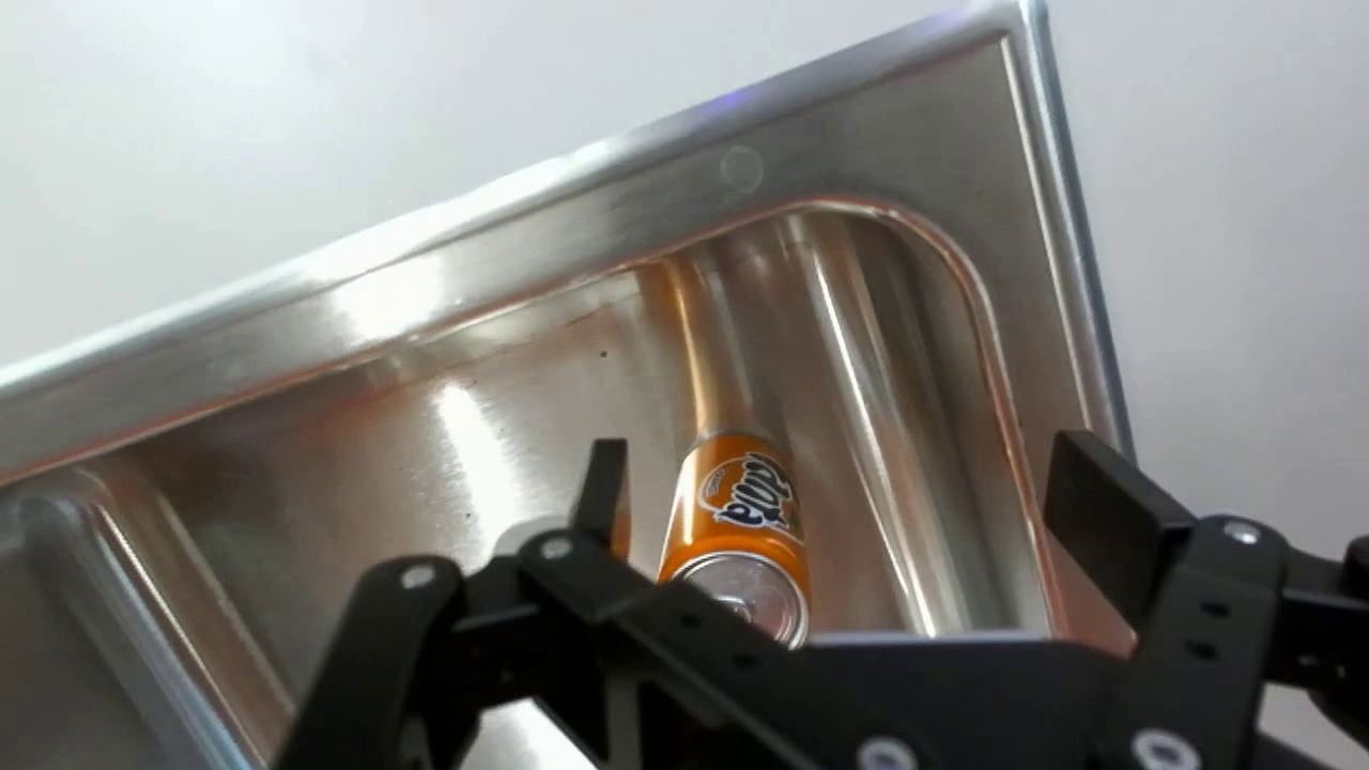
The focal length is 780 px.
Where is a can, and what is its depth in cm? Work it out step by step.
Pixel: (734, 541)
Edge pixels: (671, 521), (804, 546)
Span in the image = sqrt((804 - 671)^2 + (546 - 521)^2) = 135 px
True span ≈ 5.1 cm
Depth = focal length * true span / span in the image = 780 * 5.1 / 135 = 29.5 cm
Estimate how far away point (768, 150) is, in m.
0.212
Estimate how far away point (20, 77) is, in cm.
23.1
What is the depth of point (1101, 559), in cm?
14.1
